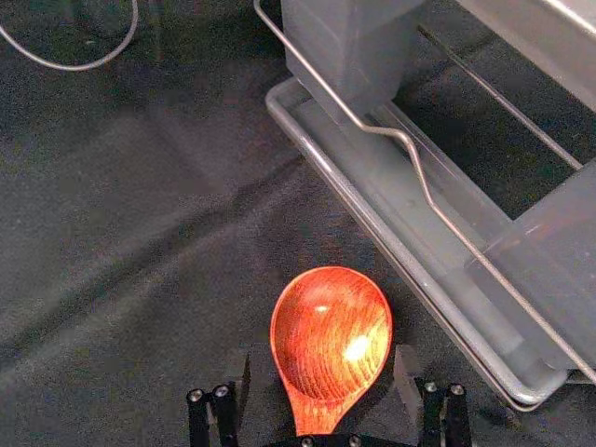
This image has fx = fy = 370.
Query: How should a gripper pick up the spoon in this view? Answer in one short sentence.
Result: Close the jaws gently around its sides and lift it slowly.
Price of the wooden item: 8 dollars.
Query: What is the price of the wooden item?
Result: 8 dollars
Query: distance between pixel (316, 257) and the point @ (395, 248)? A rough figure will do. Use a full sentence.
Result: Measured point to point, pixel (316, 257) and the point @ (395, 248) are 5 centimetres apart.
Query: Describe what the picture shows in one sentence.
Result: A reddish-brown wooden spoon lies on dark cloth between gripper jaws, near a metal wire rack with a grey plastic tray.
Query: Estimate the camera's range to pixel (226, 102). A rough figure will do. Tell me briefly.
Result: The image puts pixel (226, 102) at a depth of 27 centimetres.
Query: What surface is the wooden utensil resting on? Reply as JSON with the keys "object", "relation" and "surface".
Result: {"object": "wooden spoon", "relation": "on", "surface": "dark cloth"}
